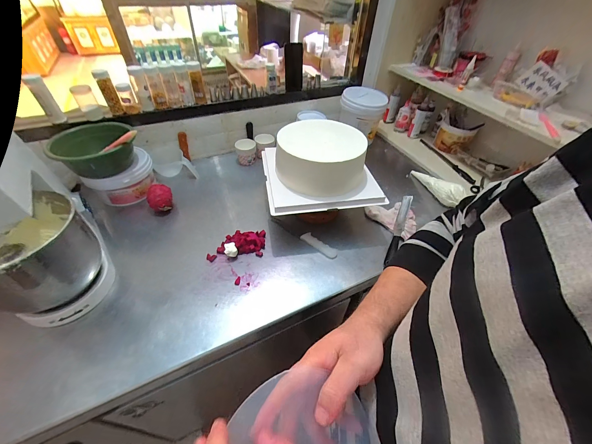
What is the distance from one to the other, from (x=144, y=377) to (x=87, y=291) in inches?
10.21

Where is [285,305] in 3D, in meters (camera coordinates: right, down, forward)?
(-0.028, 0.211, 0.641)

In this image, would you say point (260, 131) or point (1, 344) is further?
point (260, 131)

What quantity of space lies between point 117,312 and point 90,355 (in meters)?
0.099

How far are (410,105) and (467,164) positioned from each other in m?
0.409

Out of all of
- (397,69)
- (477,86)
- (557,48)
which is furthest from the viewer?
(397,69)

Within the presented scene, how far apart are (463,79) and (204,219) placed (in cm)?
113.7

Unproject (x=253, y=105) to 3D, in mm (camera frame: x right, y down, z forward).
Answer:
(-172, -472, 1022)

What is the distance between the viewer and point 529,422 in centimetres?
14.8

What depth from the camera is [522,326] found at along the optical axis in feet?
0.539

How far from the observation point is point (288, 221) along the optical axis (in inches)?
32.49

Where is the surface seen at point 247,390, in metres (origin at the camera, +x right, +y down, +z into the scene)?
(-0.170, 0.595, 0.894)

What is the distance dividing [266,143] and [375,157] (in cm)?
52.2

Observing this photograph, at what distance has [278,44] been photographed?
1980 millimetres

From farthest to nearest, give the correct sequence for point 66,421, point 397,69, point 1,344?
point 397,69, point 1,344, point 66,421

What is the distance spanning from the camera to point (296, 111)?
1.143m

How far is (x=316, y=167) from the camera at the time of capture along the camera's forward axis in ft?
2.190

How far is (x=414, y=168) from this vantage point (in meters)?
1.107

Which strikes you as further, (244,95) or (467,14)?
(467,14)

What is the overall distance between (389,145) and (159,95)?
1.021 meters

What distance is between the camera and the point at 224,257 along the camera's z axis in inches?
27.86

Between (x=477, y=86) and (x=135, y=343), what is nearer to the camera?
(x=135, y=343)

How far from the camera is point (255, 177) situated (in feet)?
3.446
